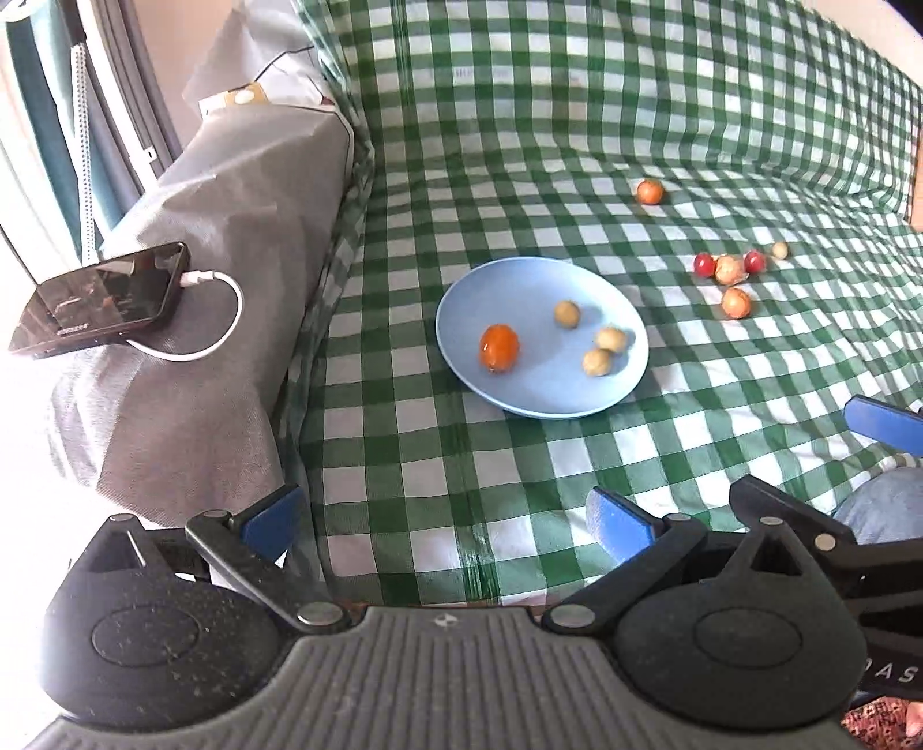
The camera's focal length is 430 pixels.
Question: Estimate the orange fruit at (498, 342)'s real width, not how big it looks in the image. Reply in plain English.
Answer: Looks like 3.3 cm.

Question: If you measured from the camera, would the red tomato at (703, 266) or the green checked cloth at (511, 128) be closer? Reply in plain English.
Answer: The red tomato is closer.

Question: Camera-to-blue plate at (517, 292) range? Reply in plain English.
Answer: The depth is 43.0 cm.

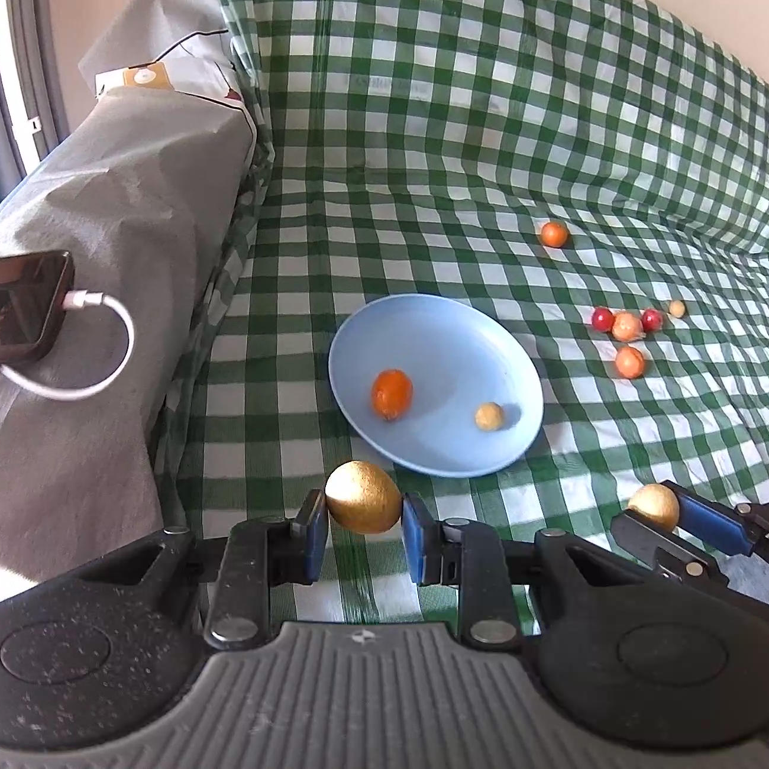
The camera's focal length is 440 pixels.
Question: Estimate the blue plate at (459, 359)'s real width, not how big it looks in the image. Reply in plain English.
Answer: Looks like 19.8 cm.

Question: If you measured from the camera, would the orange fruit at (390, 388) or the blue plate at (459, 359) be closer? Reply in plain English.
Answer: The orange fruit is closer.

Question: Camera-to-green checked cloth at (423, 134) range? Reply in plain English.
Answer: The depth is 57.8 cm.

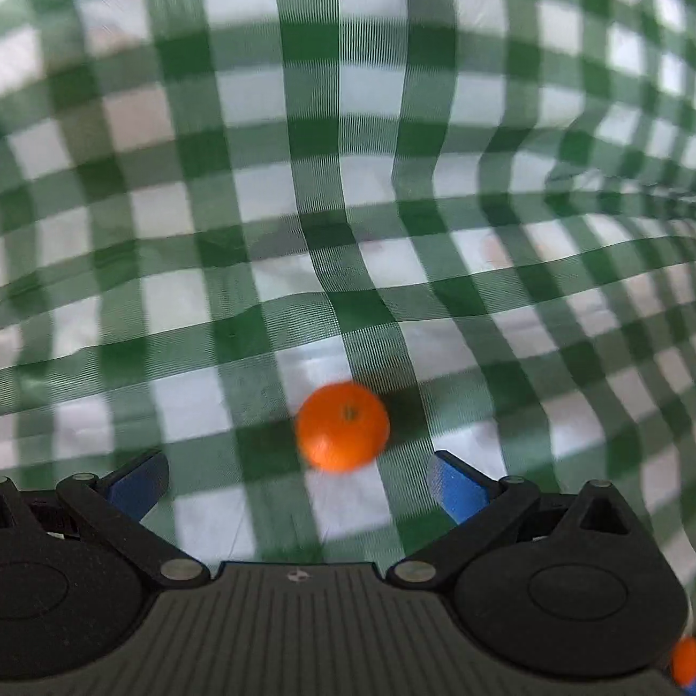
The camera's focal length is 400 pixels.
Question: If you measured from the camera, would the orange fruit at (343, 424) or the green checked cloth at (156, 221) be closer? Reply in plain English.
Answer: The orange fruit is closer.

